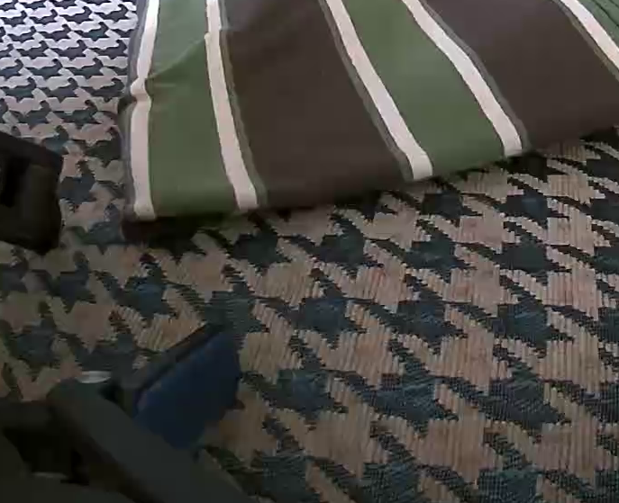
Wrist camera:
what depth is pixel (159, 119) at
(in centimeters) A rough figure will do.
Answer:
around 21cm
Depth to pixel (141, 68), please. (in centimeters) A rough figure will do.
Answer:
around 24cm
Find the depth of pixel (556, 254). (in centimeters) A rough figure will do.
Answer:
around 17cm
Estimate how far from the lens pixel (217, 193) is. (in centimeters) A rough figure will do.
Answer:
around 18cm
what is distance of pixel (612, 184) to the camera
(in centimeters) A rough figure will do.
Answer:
around 19cm
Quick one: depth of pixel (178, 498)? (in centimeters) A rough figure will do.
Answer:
around 7cm
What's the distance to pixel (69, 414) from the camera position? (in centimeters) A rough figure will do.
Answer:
around 9cm
